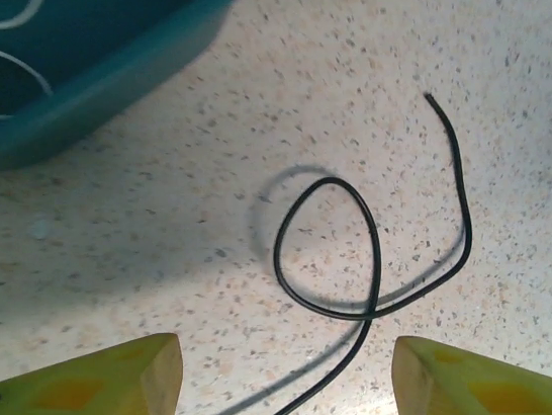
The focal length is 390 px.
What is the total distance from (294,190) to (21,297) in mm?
120

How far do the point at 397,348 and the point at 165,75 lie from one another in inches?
5.15

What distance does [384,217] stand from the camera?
19.4 cm

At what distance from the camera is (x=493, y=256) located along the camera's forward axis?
0.207 m

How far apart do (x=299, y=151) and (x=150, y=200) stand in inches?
2.81

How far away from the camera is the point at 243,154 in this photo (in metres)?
0.180

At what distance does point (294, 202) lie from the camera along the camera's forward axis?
18.3 cm

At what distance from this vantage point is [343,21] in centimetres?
20.0

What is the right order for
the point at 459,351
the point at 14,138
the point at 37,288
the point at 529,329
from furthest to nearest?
the point at 529,329 → the point at 37,288 → the point at 14,138 → the point at 459,351

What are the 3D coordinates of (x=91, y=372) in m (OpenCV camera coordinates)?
(-0.034, 0.030, 0.072)

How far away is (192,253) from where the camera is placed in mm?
170

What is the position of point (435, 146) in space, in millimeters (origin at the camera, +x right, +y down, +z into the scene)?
(84, -32, 206)

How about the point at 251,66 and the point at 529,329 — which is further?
the point at 529,329

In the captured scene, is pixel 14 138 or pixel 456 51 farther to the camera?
pixel 456 51

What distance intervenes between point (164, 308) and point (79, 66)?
0.106 metres

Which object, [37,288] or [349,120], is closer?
[37,288]

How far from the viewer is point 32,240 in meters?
0.155

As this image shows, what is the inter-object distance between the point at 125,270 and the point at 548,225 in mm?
224

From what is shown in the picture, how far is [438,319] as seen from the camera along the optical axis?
195 mm

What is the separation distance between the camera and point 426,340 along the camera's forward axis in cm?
8.6

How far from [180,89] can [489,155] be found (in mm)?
166

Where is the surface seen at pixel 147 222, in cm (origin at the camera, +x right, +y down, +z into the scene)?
(-5.4, 0.6, 16.7)

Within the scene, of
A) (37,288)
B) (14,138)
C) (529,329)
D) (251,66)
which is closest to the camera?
(14,138)
